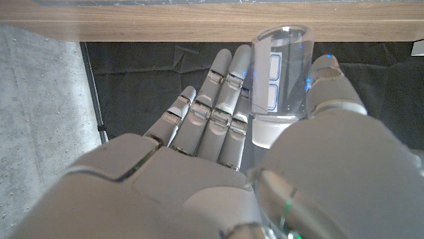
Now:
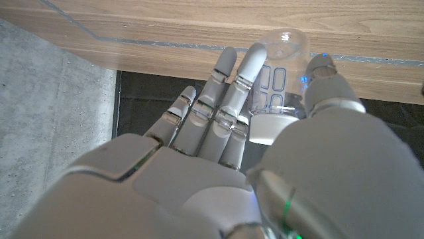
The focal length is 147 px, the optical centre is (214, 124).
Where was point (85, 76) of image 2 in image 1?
[43, 54]
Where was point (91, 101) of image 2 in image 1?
[61, 84]
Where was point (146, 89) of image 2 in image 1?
[121, 60]
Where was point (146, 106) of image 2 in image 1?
[125, 80]
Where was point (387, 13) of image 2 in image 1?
out of view
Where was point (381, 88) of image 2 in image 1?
[369, 29]
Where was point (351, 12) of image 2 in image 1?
out of view
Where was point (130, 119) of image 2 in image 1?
[112, 97]
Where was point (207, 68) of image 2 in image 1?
[187, 27]
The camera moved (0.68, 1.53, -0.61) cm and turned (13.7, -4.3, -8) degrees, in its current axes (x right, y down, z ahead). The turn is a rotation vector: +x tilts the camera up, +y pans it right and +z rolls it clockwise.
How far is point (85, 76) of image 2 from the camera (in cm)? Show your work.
Same point in image 1: (43, 54)
Lens distortion: small, but non-square pixels can throw off triangulation
Depth: about 59.3 cm
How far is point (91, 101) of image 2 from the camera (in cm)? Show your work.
Same point in image 1: (61, 84)
Lens distortion: small
Corrected for the turn = (61, 84) rotated by (-13.7, 4.3, 8) degrees = (93, 104)
Shift in y = 104 - 101 = 3 px, too small to triangulate
Depth: about 63.0 cm
